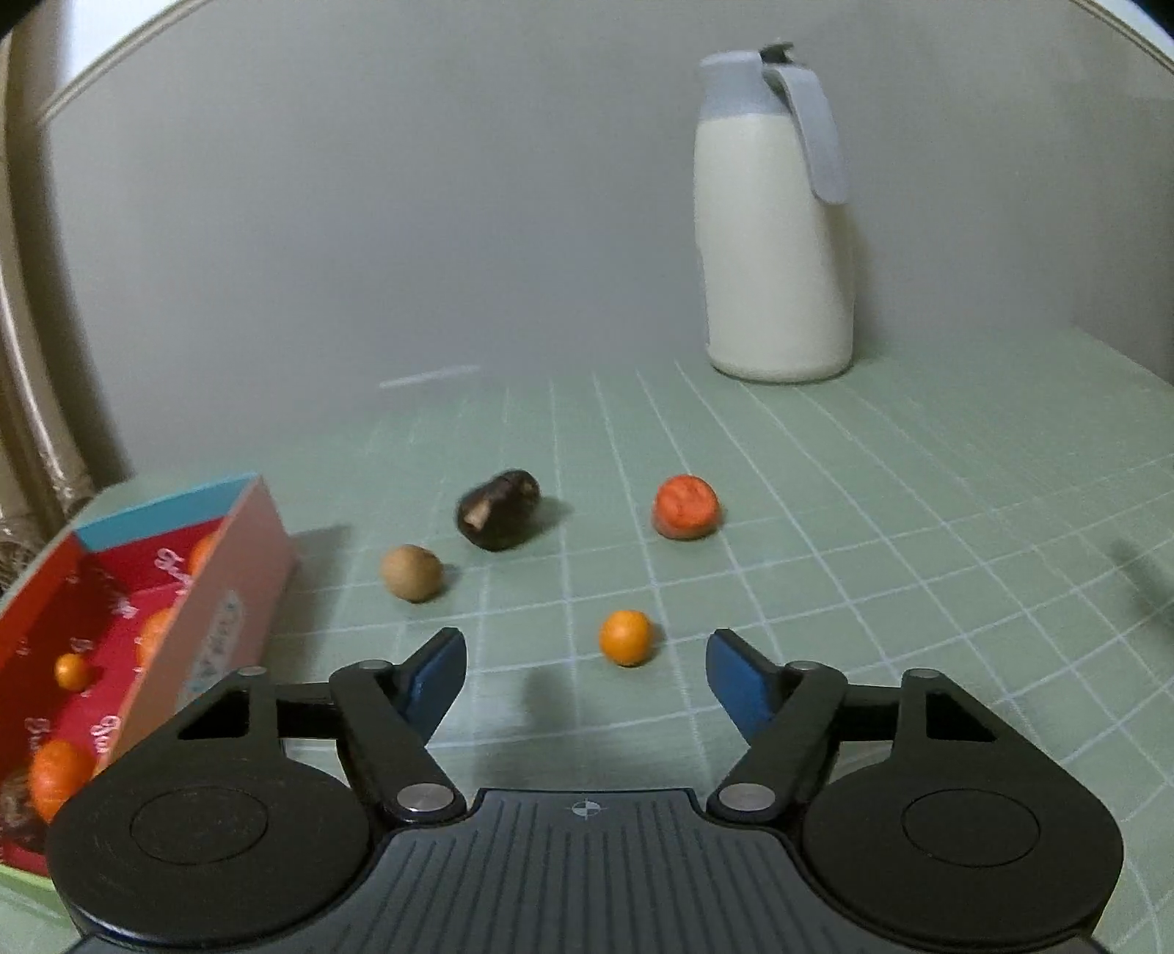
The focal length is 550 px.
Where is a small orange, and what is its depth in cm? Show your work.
Pixel: (626, 637)
Edge pixels: (599, 639), (656, 639)
Apparent span = 656 - 599 = 57 px
Real span ≈ 2.0 cm
Distance = focal length · real span / apparent span = 550 · 2.0 / 57 = 19.3 cm
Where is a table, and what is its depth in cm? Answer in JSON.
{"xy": [881, 514], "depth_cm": 24.6}
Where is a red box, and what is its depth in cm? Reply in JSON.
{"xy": [243, 580], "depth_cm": 21.6}
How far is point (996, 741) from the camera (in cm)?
6.3
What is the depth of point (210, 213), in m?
0.411
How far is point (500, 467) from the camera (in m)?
0.349
